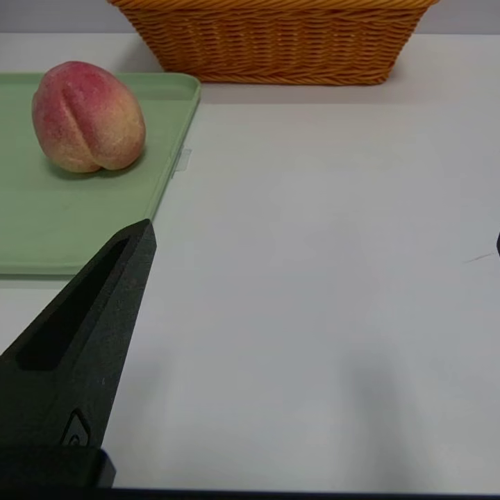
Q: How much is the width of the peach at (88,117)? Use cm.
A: Around 7.0 cm.
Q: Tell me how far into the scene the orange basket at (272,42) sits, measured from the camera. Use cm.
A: Around 41.0 cm.
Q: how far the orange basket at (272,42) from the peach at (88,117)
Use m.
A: Around 0.199 m.
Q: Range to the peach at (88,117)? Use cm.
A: Around 28.7 cm.
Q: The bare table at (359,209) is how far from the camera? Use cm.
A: Around 30.2 cm.
